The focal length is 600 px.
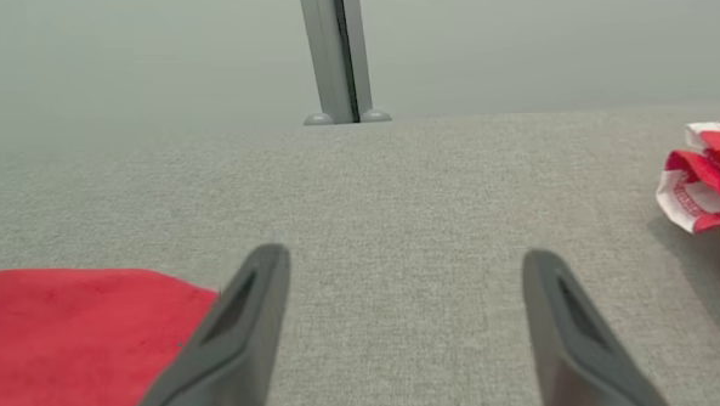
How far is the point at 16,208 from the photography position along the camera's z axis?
38.4 centimetres

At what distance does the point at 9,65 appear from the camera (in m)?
0.762

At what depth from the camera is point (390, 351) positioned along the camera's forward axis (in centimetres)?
23.1

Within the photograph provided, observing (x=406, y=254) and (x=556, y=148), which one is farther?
(x=556, y=148)

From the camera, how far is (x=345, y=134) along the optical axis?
1.406 feet

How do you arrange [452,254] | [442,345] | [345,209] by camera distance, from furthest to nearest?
[345,209] → [452,254] → [442,345]

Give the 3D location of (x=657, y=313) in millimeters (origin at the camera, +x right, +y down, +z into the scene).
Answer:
(121, 44, 230)

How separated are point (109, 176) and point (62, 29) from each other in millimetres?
412

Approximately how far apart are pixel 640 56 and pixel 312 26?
0.370m

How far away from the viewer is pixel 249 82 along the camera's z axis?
728mm

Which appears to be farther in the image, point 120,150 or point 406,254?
point 120,150

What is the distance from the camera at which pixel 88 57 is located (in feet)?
2.431

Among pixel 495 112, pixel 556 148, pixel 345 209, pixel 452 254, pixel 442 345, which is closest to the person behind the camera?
pixel 442 345

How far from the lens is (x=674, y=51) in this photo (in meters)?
0.638

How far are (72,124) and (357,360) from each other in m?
0.689

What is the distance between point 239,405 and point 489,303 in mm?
178

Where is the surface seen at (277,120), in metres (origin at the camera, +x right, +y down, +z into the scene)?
(-0.100, -0.101, 0.751)

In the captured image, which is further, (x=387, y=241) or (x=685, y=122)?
(x=685, y=122)

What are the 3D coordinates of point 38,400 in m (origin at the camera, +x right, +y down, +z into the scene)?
(-0.104, 0.064, 0.197)

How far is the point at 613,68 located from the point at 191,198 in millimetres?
511

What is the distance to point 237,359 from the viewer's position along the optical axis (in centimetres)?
8.3

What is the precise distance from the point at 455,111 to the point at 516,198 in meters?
0.418

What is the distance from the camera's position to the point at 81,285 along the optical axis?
227 millimetres
